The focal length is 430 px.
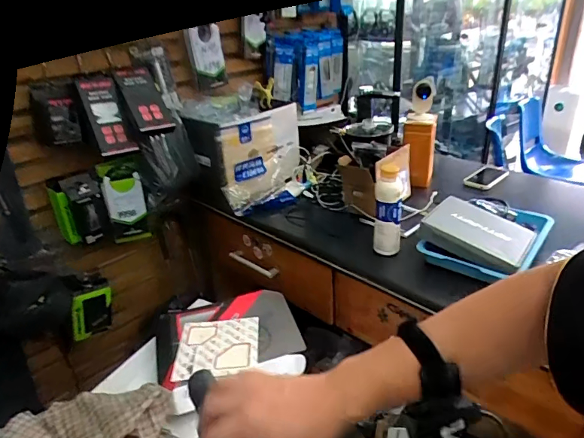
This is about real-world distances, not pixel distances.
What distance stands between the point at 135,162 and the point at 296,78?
72.4 centimetres

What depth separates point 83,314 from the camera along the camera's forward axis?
4.111 ft

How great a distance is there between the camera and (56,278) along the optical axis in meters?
0.983

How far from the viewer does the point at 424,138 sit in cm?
130.2

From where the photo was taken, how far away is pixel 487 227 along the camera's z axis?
0.961m

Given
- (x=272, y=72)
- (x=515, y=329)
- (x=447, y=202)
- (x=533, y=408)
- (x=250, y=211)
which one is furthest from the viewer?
(x=272, y=72)

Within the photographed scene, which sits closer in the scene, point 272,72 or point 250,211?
point 250,211

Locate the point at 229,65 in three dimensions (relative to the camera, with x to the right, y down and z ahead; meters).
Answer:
(-0.199, -0.497, 1.424)

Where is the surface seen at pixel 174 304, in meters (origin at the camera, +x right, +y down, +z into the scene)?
(-0.393, 0.287, 1.487)

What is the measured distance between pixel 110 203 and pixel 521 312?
1.138 metres

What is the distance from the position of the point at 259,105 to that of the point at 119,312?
83.1 centimetres

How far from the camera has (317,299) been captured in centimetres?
116.4

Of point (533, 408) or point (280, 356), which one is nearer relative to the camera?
point (533, 408)

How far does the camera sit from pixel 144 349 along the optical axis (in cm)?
101.5

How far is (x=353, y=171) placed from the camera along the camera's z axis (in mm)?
1130

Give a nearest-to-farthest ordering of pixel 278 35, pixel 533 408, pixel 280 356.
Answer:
1. pixel 533 408
2. pixel 280 356
3. pixel 278 35

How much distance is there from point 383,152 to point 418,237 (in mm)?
272

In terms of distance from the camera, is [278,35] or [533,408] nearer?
[533,408]

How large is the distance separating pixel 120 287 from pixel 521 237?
1198 mm

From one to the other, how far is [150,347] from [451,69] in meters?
2.150

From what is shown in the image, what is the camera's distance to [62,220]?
3.941ft

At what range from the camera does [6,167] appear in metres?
1.096

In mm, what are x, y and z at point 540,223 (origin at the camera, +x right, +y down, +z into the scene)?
(608, 12, 1022)
